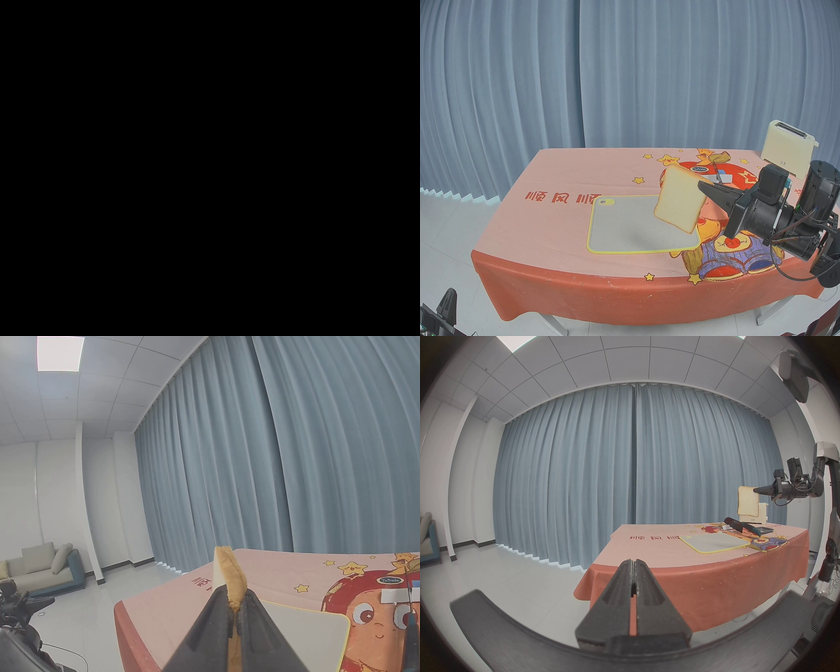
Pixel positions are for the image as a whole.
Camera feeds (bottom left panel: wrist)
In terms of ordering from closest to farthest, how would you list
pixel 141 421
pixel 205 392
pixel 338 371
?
pixel 338 371 → pixel 205 392 → pixel 141 421

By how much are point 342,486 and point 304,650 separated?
0.943 metres

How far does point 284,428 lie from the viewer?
38.49 inches

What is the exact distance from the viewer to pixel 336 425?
2.393 feet

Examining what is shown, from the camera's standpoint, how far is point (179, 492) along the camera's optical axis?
7.178 feet

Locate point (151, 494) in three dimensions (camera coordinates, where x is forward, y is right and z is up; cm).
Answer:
(300.3, -107.5, 16.6)

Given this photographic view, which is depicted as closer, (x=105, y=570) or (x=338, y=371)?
(x=338, y=371)

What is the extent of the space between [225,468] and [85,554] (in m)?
3.247

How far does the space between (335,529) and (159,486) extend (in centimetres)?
245.4

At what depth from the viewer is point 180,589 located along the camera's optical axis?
0.502 m

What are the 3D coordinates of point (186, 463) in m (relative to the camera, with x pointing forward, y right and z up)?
(1.980, -0.296, 0.490)

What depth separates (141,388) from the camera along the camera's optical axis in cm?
218.9

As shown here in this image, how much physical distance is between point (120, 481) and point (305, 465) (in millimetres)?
3431

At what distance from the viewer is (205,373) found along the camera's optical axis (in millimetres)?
1530

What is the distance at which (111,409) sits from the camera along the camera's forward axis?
8.188 feet

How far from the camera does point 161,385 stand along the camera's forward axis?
2.212 m

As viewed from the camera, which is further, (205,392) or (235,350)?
(205,392)

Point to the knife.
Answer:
(410,639)
